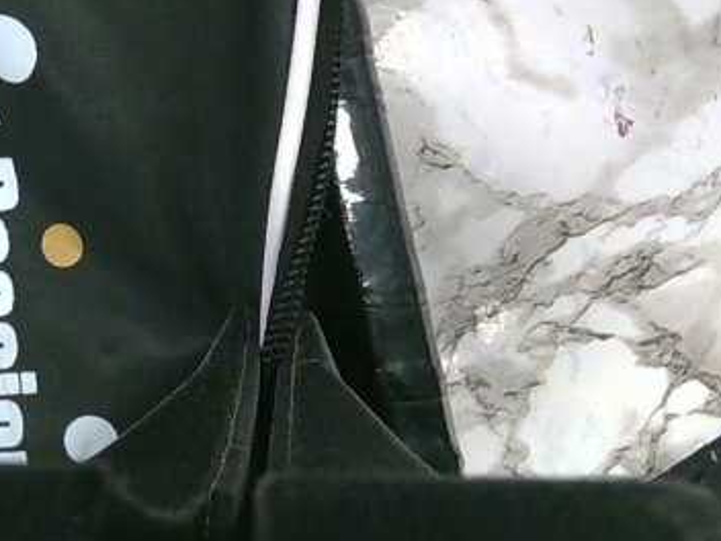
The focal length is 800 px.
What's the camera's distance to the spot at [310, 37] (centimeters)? 12.1 centimeters
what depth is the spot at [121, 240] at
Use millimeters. 162 millimeters
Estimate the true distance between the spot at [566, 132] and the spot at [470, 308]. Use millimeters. 67 millimeters
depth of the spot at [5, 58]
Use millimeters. 157 millimeters
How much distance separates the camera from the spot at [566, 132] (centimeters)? 26.1 centimeters
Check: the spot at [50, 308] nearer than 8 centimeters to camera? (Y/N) N
